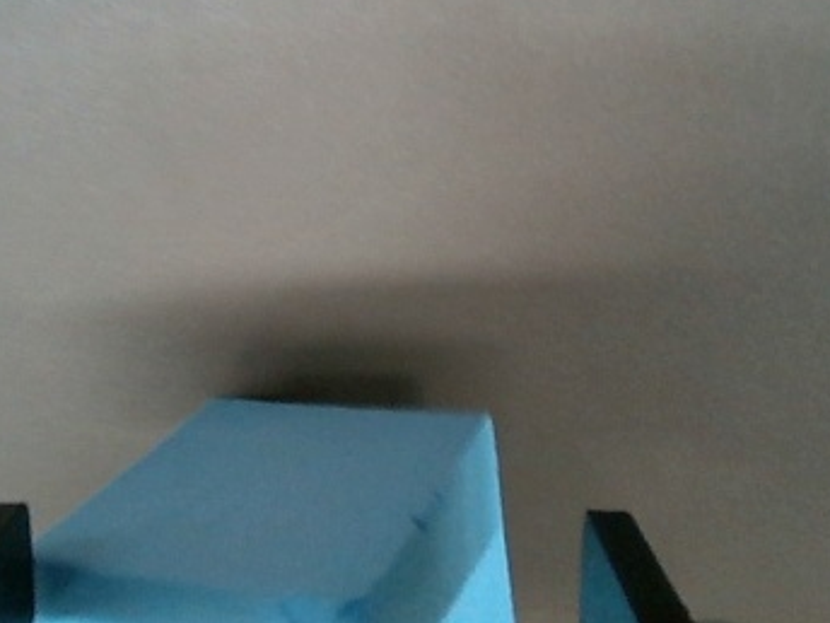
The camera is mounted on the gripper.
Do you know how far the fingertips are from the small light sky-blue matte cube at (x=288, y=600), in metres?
0.041
